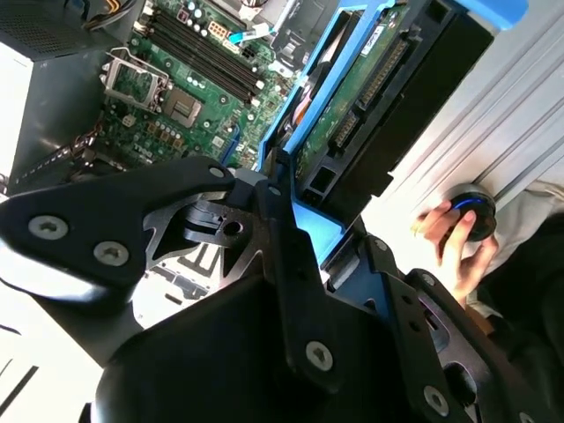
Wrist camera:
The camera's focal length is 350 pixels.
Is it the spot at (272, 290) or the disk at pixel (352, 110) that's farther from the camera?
The disk at pixel (352, 110) is more distant.
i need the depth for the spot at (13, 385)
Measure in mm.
1126 mm or so.
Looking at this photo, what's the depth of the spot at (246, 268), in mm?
Depth: 98 mm.
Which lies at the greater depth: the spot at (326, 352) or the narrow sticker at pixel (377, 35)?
The narrow sticker at pixel (377, 35).
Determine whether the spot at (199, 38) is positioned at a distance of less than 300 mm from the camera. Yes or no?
no
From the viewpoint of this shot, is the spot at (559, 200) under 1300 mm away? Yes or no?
yes
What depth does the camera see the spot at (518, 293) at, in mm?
719 mm from the camera.
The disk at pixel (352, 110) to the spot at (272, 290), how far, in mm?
Around 71 mm, point to point.
